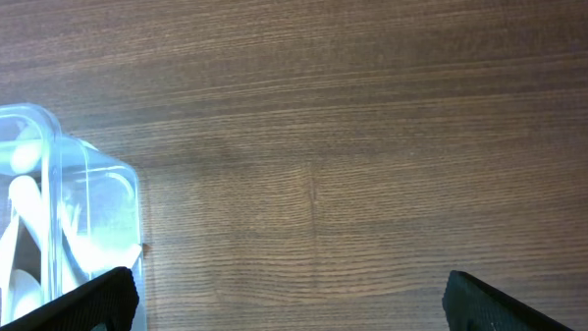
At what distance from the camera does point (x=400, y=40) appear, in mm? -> That's 260 mm.
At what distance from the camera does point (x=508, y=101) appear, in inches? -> Estimated at 10 in.
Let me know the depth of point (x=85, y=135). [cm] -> Depth: 26 cm.
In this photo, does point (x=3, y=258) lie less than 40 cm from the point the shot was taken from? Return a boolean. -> True
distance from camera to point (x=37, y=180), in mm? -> Somewhere near 248 mm.
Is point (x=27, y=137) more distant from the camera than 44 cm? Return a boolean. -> False
